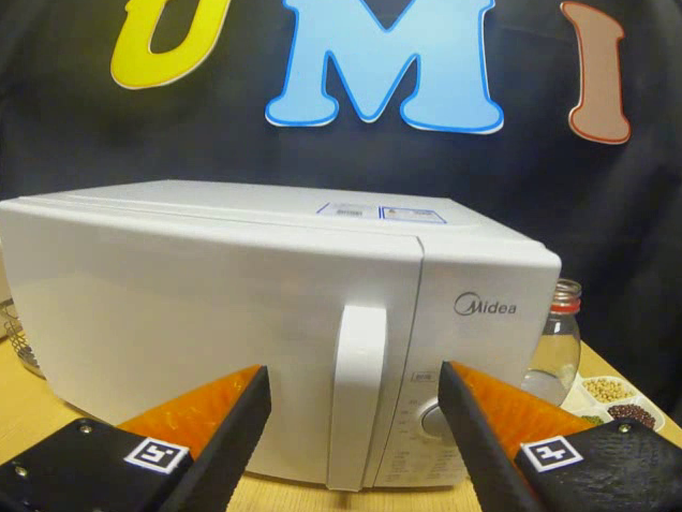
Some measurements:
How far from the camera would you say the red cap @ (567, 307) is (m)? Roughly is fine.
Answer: I'd estimate 0.17 m.
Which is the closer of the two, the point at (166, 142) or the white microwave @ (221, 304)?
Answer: The white microwave @ (221, 304) is closer.
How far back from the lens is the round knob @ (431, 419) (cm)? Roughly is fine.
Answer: It's roughly 16 cm from the lens.
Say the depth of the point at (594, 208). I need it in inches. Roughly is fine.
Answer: About 17 in from the camera.
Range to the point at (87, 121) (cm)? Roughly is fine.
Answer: The depth is 52 cm.
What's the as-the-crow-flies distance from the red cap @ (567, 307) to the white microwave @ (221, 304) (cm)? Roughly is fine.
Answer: I'd say 19 cm.
